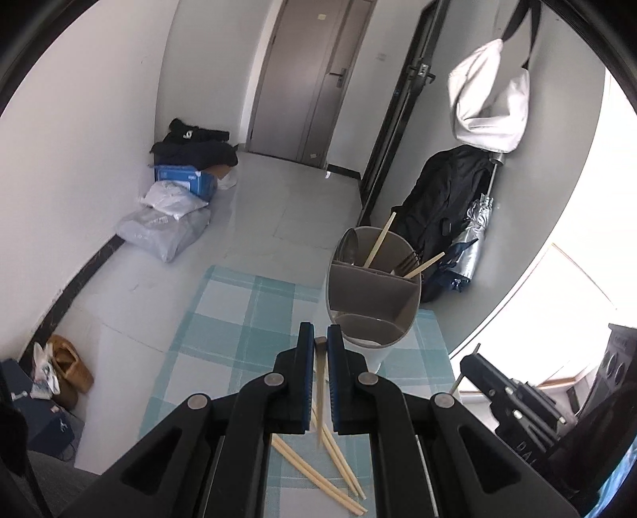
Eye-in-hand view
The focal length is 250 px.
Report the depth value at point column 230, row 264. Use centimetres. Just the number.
100.8
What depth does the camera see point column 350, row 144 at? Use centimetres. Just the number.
214.4
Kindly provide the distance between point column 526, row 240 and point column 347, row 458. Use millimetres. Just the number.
459
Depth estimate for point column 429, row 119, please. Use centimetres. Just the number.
80.5
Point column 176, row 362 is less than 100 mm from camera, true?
no
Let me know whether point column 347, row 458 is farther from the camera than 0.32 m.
no
